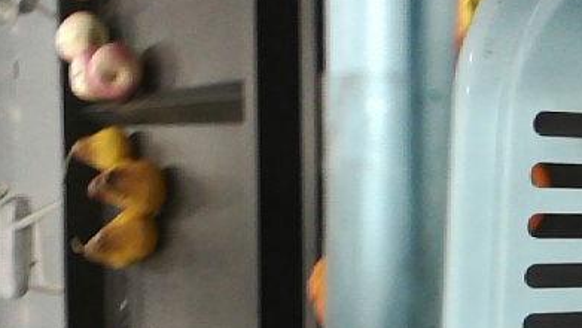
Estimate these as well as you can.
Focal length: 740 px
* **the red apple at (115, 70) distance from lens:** 111.8cm
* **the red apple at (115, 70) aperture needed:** 8.5cm
